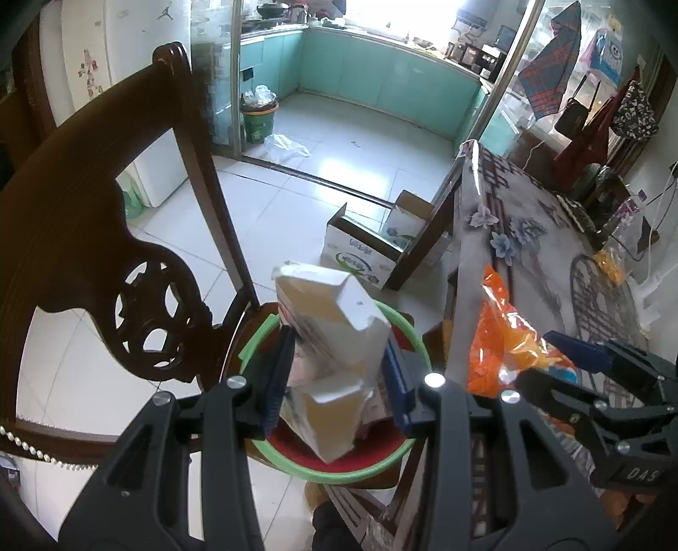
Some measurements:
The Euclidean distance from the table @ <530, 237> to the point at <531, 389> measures 0.43 metres.
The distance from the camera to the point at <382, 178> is 1.60 metres.
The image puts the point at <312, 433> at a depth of 0.10 metres.
